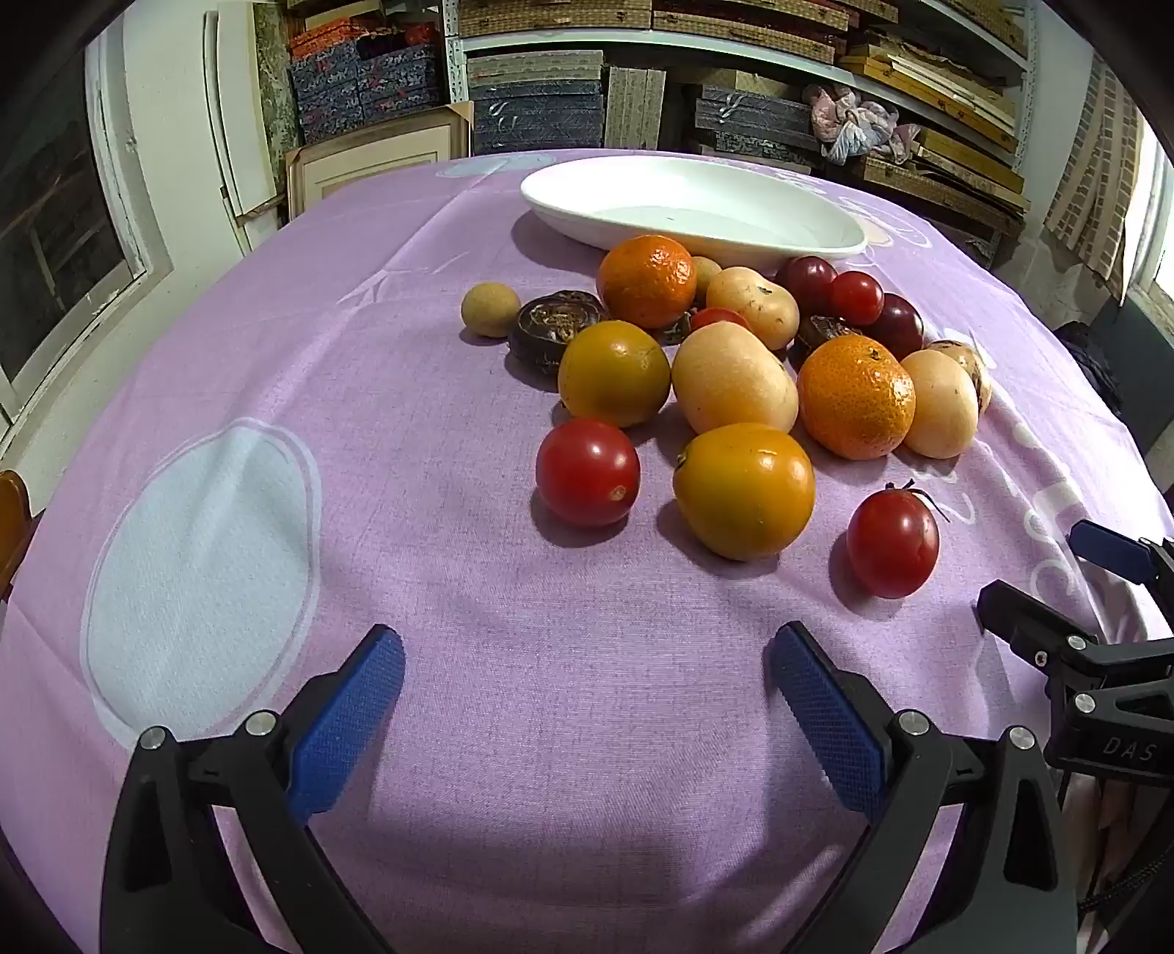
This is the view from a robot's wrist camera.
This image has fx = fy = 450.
**Question:** Width of the small red tomato at 588,465 greater than 0.5 in?
**Answer:** yes

**Question:** Give the depth of the small red tomato at 588,465 relative to the camera. Report lengths in inches.
**Answer:** It's about 4.6 in away.

**Question:** Which is the more faraway one, the orange-yellow fruit at 858,402 or the white oval dish?
**Answer:** The white oval dish sits farther back.

